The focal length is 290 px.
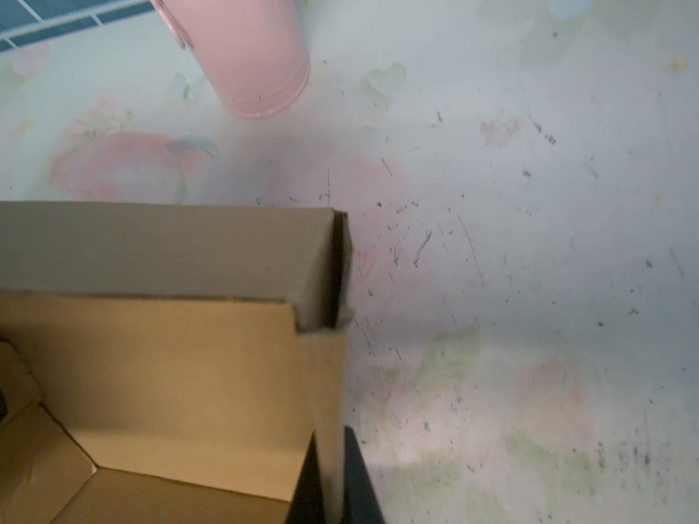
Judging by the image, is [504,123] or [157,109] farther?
[157,109]

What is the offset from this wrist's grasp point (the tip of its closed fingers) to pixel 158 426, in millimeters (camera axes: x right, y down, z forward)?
(-92, 26, 52)

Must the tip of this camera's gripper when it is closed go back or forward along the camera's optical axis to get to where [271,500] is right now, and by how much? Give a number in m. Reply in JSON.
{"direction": "forward", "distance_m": 0.063}

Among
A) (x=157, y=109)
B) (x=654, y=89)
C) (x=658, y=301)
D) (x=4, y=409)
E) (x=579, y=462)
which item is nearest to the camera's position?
(x=4, y=409)

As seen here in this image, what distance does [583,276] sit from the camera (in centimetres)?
20.8

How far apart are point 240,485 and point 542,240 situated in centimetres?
24.1

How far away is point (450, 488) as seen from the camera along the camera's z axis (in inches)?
7.06

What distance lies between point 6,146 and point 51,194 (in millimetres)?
99

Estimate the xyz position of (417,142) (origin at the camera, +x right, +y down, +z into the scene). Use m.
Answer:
(0.055, -0.090, 0.249)

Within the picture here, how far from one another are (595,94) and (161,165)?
36.8 cm

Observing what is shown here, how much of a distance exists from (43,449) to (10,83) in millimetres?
427

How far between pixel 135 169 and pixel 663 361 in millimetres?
429

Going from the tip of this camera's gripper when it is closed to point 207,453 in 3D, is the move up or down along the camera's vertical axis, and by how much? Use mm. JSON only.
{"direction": "down", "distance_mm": 41}

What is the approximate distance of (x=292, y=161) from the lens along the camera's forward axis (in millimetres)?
257

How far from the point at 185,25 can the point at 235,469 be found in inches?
10.38

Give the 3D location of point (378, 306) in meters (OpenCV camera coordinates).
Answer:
(0.020, 0.031, 0.214)

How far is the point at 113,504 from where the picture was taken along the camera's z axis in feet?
0.481

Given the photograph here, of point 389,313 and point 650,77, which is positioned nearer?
point 389,313

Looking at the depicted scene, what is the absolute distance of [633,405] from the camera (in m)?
0.184

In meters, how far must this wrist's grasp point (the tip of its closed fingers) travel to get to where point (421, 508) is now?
0.132

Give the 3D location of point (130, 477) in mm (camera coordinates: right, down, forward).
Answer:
(-127, 116, 157)

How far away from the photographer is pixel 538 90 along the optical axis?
0.251 m

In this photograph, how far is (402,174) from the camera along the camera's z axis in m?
0.243

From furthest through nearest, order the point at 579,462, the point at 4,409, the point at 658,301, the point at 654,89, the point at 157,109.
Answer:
the point at 157,109, the point at 654,89, the point at 658,301, the point at 579,462, the point at 4,409

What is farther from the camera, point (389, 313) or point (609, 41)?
point (609, 41)

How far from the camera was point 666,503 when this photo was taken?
0.557ft

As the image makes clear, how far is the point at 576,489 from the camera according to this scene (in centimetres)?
17.5
